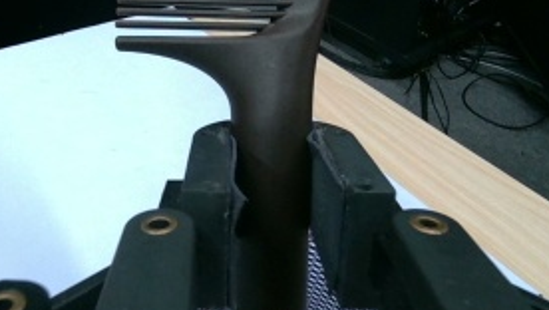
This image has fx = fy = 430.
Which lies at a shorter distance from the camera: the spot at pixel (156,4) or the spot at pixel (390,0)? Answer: the spot at pixel (156,4)
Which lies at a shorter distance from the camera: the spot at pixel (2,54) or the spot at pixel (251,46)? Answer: the spot at pixel (251,46)
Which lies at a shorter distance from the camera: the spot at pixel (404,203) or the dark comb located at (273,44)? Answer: the dark comb located at (273,44)
